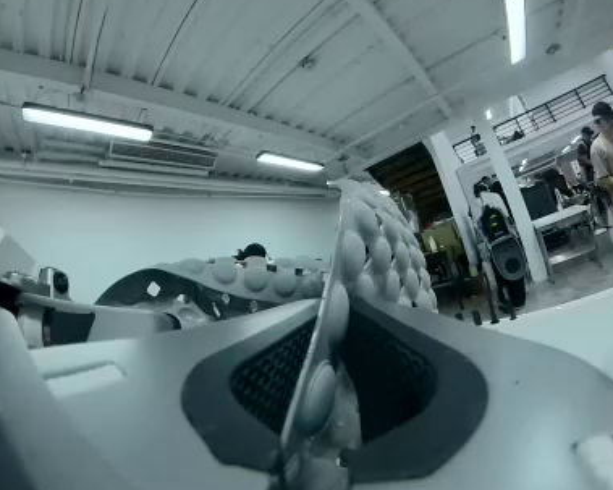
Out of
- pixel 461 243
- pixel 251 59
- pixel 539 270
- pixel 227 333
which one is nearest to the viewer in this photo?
pixel 227 333

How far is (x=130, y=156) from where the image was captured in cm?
234.3

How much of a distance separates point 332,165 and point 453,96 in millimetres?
2142

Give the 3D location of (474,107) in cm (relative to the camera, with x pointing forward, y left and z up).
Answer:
(241.2, -222.0, 173.3)

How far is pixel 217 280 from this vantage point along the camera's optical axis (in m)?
0.18

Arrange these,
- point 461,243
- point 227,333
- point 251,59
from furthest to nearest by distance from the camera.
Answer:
point 461,243, point 251,59, point 227,333

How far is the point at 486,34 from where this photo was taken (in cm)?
137.4

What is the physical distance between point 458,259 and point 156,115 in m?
4.12

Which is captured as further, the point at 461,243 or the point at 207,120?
the point at 461,243

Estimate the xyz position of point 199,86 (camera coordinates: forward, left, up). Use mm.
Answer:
(1806, 993, 1318)

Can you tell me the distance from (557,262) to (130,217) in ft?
17.04

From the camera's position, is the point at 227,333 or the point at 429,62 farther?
the point at 429,62

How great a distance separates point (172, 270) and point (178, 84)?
2283mm

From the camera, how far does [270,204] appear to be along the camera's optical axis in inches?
159.86

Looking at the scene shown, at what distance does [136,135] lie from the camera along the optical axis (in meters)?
1.77

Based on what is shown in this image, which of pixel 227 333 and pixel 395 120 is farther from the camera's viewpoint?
pixel 395 120

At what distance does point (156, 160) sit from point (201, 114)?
3.251ft

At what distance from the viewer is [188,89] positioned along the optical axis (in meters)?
1.81

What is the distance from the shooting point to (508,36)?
1.12 meters

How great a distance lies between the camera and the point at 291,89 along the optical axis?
81.05 inches

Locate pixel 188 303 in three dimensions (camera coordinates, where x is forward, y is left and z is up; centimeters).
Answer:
(17.6, 8.4, -4.4)

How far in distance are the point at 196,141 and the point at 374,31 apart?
2249 millimetres

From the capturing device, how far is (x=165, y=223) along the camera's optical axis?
2963mm
